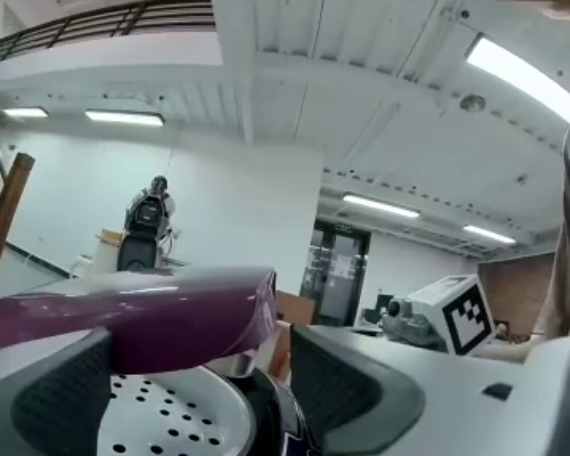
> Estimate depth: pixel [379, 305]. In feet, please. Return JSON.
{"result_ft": 16.4}
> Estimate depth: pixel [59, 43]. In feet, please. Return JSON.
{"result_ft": 5.8}
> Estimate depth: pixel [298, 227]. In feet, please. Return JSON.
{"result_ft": 9.6}
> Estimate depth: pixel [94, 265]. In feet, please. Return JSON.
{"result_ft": 6.5}
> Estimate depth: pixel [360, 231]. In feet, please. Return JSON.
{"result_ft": 19.5}
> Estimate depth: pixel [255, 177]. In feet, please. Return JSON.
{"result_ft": 9.7}
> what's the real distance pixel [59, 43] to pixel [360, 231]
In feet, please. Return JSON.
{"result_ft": 22.3}
